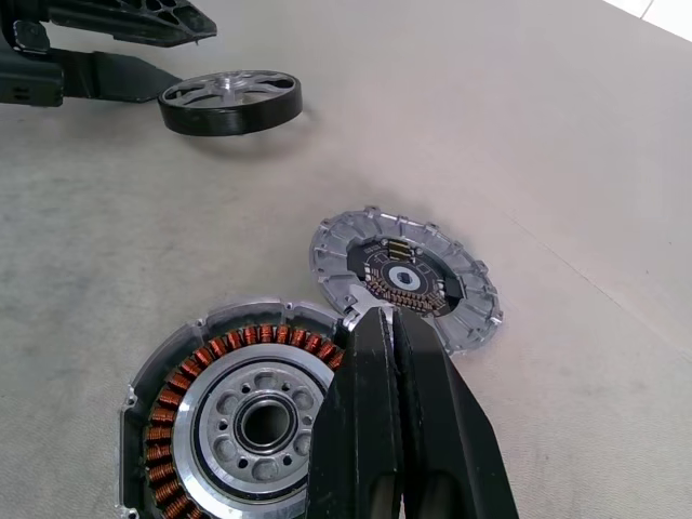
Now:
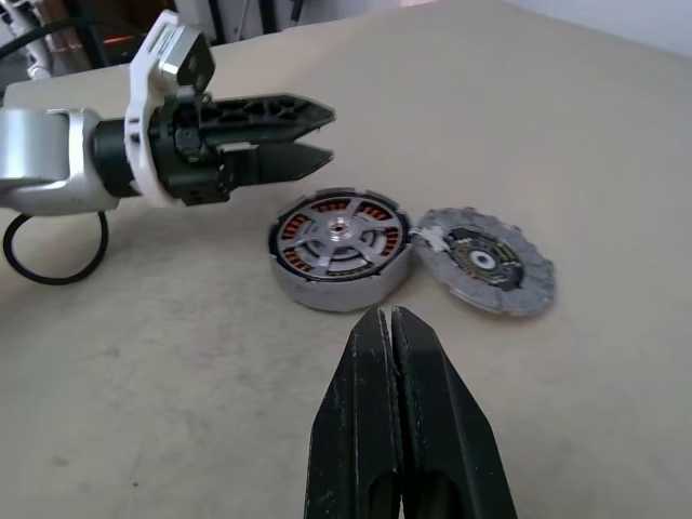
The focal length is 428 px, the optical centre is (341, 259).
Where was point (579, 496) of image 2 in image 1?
hidden
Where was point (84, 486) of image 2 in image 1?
out of view
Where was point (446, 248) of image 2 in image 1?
moved
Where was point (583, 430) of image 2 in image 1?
hidden
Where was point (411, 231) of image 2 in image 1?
moved
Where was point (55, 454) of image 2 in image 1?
out of view
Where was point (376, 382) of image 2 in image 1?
on the gripper
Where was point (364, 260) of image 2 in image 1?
moved
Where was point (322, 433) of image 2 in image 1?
on the gripper
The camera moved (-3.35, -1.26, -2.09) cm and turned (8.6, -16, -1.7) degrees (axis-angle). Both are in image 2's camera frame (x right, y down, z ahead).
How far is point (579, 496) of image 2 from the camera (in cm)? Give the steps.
Match in image 1: hidden, so can't triangulate
Depth by eye ≈ 16.3 cm
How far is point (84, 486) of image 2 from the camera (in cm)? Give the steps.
Match in image 1: out of view, so can't triangulate
Depth by eye ≈ 18.0 cm
